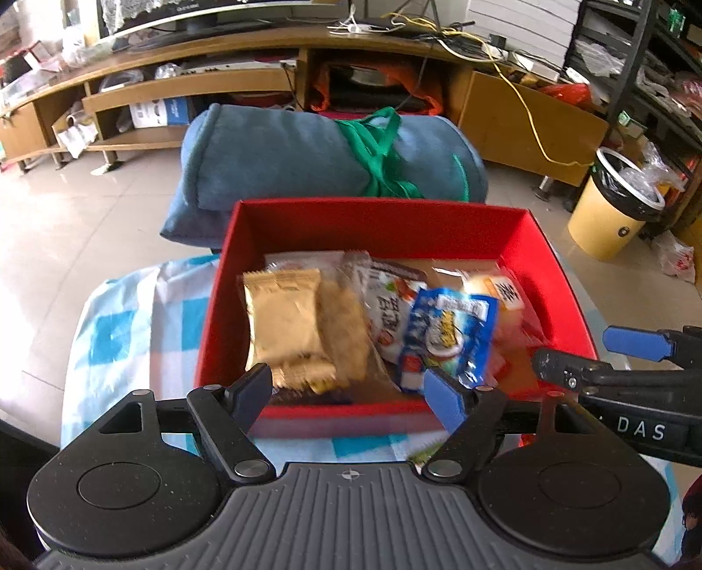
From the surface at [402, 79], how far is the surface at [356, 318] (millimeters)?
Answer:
Looks like 748 millimeters.
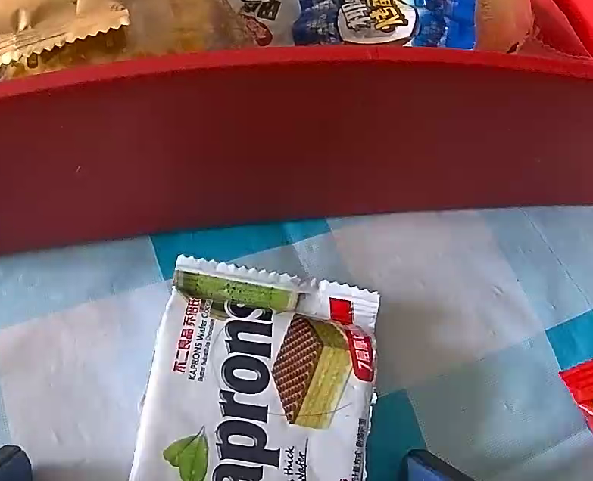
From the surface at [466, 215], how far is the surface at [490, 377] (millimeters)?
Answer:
Looks like 59 millimeters.
